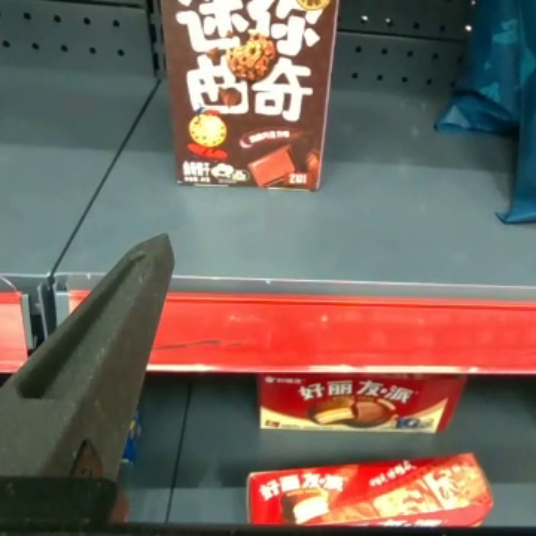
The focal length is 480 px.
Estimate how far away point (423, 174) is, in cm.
36.2
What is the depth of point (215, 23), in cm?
24.8
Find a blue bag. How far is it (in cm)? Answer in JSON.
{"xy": [484, 104], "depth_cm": 42.2}
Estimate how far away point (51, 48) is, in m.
0.436
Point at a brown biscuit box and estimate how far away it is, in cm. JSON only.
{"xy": [249, 46], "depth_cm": 25.9}
